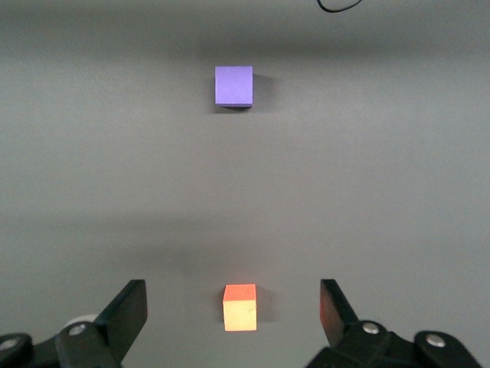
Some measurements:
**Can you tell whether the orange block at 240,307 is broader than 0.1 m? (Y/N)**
N

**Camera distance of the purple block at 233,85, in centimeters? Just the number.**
48.8

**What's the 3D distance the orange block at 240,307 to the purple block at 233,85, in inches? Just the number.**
15.5

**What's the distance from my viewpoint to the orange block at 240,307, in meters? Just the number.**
0.545

